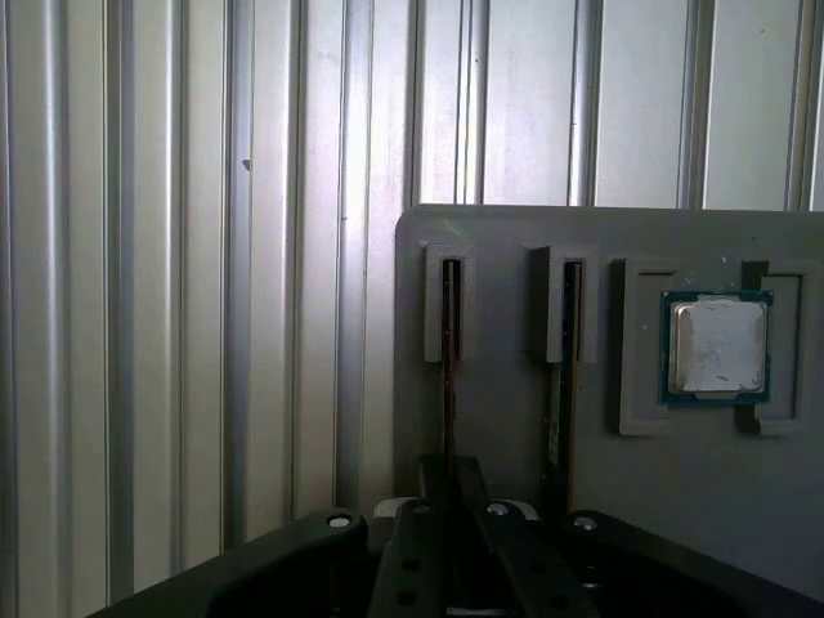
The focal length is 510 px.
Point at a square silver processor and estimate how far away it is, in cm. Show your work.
Location: (716, 331)
Edge pixels: (716, 397), (719, 296)
Size in the image = sqrt((719 - 716)^2 + (397 - 296)^2) = 101 px
Actual size: about 3.3 cm
Depth = focal length * actual size / size in the image = 510 * 3.3 / 101 = 16.7 cm
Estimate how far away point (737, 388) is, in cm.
16.2
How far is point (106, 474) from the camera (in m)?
0.177
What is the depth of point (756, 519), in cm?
17.7
